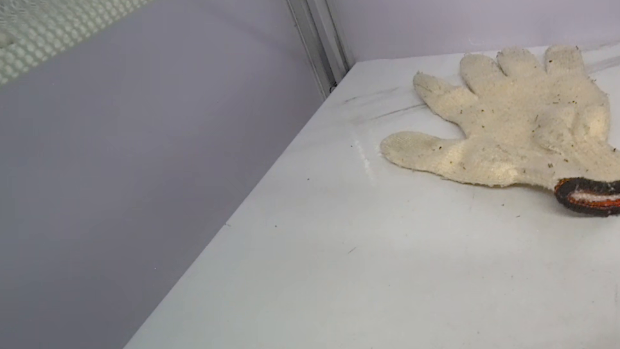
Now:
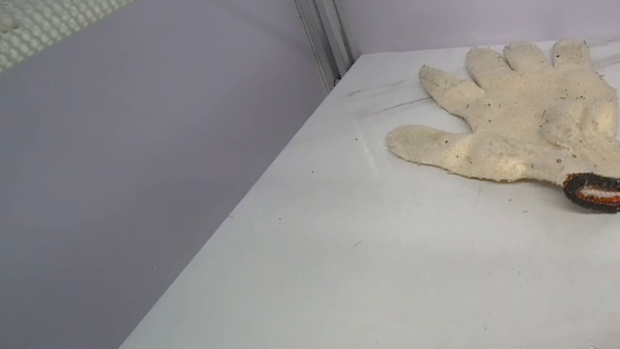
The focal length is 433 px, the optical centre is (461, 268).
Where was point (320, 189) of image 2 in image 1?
[316, 196]
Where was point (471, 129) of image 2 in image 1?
[465, 135]
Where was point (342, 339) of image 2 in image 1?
[337, 345]
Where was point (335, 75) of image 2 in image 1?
[330, 82]
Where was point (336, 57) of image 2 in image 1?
[331, 64]
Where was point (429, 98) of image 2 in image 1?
[423, 105]
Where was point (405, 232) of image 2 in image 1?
[399, 238]
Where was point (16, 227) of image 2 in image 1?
[14, 238]
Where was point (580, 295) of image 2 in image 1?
[572, 298]
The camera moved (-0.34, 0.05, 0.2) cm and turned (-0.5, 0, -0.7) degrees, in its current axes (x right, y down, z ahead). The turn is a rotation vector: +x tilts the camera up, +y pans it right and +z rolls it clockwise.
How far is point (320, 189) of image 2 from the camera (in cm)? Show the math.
Same point in image 1: (316, 196)
Lens distortion: small
With the camera's turn undone = (316, 196) rotated by (0.5, 0, 0.7) degrees = (317, 190)
Shift in x = 317 - 320 = -3 px, too small to triangulate
Depth by eye ≈ 29.2 cm
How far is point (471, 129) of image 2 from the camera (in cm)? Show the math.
Same point in image 1: (465, 135)
Lens distortion: small, but non-square pixels can throw off triangulation
Depth by eye ≈ 29.8 cm
